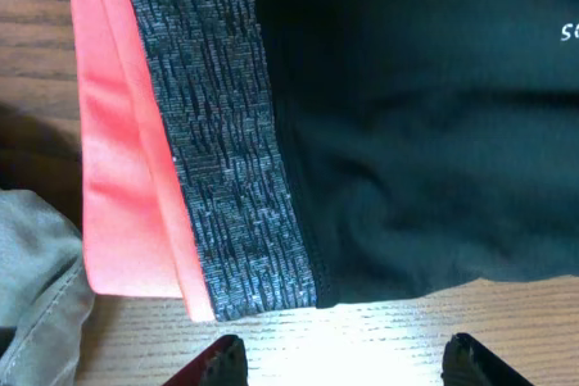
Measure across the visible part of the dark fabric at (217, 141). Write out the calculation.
Actual size: about 3.4 cm
Edge pixels: (172, 151), (274, 130)
Size in the image = sqrt((274 - 172)^2 + (151 - 130)^2) = 104 px
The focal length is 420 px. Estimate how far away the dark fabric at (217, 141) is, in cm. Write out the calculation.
Depth = focal length * actual size / size in the image = 420 * 3.4 / 104 = 13.7 cm
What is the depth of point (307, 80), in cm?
15.9
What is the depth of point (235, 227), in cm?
14.1
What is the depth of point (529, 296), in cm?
20.2
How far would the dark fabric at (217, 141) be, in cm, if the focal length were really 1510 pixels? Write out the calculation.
Depth = focal length * actual size / size in the image = 1510 * 3.4 / 104 = 49.4 cm
